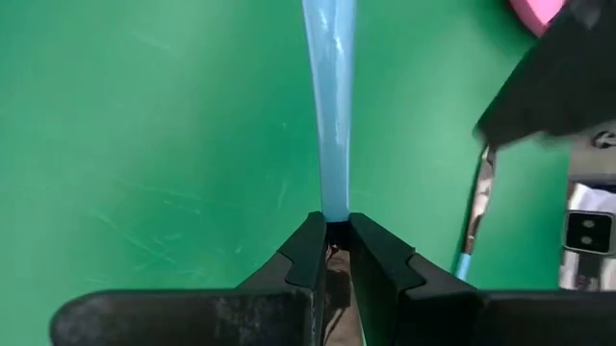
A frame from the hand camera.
Is the smooth pale-blue handle at (329,107) less than 2.5 in from where the fingers end?
yes

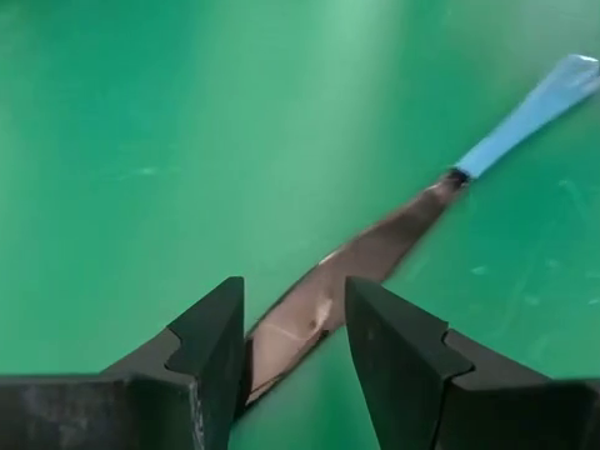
Is the light blue handle at (529,115) less than 7.3 in from where the fingers end?
yes

